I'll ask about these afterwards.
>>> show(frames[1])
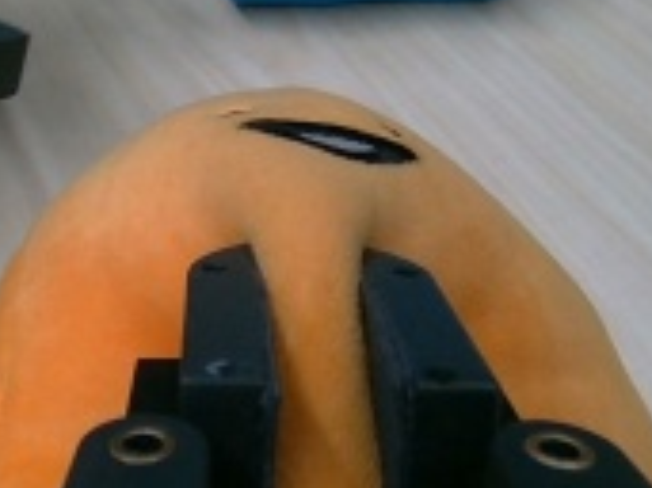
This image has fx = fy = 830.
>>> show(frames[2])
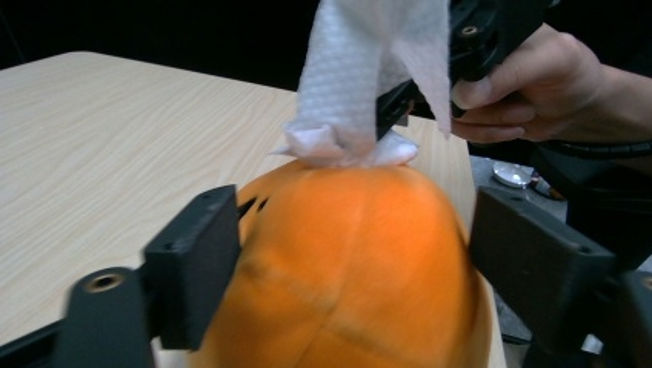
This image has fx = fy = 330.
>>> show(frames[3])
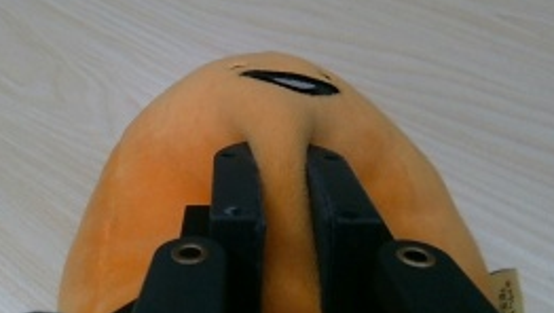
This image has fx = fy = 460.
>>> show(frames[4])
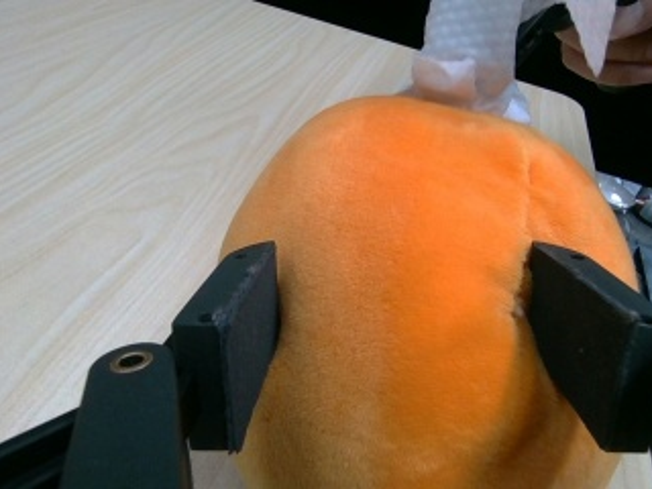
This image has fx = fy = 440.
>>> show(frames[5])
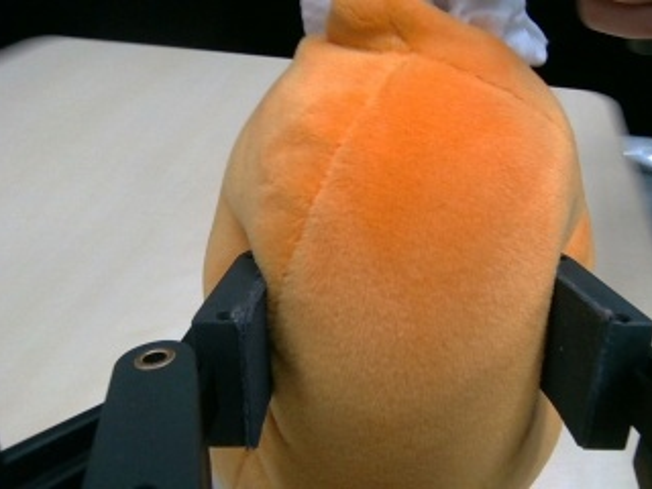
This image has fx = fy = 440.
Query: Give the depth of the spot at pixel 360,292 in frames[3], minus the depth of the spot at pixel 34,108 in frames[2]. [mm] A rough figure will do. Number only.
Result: -279
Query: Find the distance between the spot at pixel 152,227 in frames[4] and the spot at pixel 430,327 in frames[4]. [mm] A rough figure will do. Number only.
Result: 163
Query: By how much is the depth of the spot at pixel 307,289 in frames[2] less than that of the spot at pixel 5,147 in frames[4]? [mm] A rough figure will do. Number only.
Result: 160
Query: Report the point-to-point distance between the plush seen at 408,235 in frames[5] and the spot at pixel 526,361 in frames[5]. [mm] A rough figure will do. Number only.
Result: 32
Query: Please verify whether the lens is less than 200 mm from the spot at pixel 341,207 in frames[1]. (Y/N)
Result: Y.
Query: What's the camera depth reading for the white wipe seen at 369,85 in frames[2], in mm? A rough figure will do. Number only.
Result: 104
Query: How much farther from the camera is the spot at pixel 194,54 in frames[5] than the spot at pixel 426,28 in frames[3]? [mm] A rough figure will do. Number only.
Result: 184
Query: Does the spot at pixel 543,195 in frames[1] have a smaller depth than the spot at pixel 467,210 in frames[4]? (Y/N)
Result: N.
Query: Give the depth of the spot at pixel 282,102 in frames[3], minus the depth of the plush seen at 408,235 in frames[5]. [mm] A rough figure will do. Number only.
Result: 47
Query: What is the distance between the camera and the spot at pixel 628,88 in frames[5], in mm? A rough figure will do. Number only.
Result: 1029
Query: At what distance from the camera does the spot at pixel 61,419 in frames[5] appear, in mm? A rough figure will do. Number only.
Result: 186
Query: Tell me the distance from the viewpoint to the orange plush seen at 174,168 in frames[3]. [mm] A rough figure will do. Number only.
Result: 117
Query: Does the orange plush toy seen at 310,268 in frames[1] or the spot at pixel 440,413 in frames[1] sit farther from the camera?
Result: orange plush toy seen at 310,268 in frames[1]
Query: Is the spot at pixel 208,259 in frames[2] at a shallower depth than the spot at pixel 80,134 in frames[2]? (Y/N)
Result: Y.
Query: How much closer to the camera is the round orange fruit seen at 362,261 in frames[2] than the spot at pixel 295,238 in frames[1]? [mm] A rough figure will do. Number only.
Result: 27
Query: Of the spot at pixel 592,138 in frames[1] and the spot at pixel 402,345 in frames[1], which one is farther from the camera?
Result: spot at pixel 592,138 in frames[1]
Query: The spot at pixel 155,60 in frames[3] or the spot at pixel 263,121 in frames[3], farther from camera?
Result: spot at pixel 155,60 in frames[3]
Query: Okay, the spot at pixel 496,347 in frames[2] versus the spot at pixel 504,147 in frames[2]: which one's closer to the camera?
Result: spot at pixel 496,347 in frames[2]
